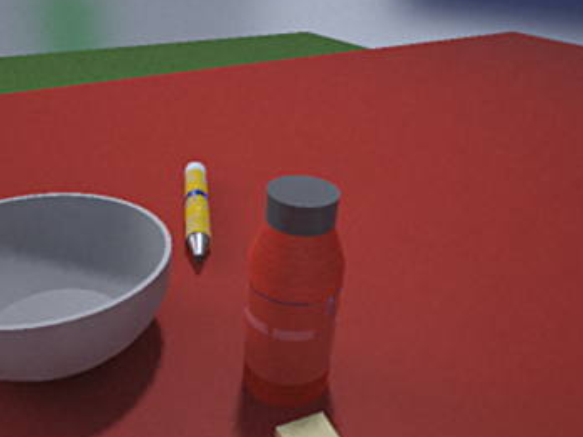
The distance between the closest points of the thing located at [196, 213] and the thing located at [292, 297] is 81 mm.
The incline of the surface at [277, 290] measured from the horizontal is 90°.
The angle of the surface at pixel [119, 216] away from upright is 4°.
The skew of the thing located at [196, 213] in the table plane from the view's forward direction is 12°.
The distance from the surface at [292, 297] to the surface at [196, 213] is 174 mm.
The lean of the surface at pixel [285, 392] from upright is 0°.
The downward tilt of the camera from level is 28°.
